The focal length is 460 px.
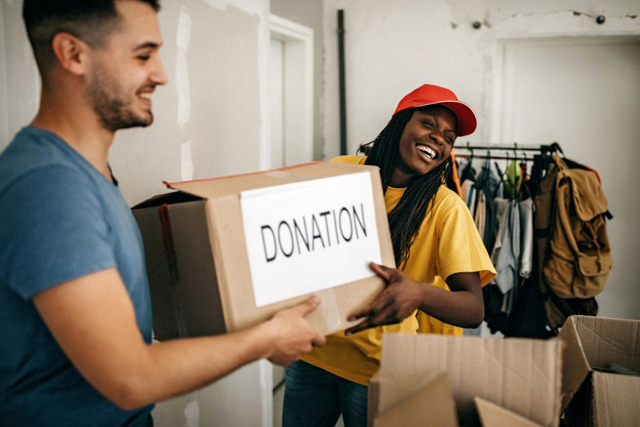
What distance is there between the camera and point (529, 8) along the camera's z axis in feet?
8.76

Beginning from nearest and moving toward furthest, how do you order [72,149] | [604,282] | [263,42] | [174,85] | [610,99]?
[72,149], [174,85], [263,42], [604,282], [610,99]

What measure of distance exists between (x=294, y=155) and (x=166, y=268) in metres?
2.02

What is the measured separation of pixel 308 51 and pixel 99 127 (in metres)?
2.28

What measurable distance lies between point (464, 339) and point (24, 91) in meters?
1.00

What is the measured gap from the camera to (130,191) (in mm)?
1236

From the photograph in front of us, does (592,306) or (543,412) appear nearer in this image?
(543,412)

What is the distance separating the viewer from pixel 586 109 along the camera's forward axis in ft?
9.22

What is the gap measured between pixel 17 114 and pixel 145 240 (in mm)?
369

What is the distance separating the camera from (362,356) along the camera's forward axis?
4.03 feet

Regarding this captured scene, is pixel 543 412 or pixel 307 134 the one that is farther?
pixel 307 134

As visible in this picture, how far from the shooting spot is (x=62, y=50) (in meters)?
0.71

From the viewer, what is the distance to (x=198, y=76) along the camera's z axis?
1.46m

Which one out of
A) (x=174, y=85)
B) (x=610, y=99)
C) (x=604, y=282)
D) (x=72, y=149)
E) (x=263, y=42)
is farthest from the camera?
(x=610, y=99)

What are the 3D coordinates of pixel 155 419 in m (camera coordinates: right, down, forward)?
(-0.49, 0.61, 1.36)

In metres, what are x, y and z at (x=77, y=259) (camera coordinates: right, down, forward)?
(-0.33, 0.06, 0.62)

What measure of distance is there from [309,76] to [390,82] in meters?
0.55

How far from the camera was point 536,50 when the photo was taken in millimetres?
2840

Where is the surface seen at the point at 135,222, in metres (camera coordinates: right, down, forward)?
(-0.35, 0.02, 0.87)

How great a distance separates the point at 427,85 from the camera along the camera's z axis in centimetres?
139

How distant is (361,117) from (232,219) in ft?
8.14

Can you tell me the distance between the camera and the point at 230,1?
156 cm

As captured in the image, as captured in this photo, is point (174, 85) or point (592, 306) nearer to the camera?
point (174, 85)
